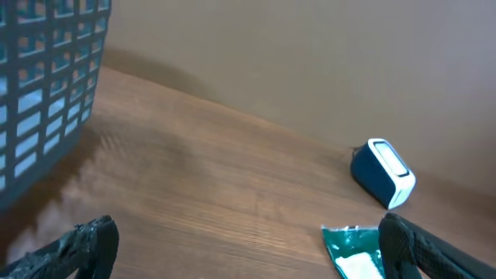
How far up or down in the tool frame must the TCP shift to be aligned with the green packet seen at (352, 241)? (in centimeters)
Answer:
Down by 21.2 cm.
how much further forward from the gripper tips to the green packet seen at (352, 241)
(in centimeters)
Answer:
About 18.4 cm.
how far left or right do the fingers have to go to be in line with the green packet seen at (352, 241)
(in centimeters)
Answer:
Right by 14.7 cm.
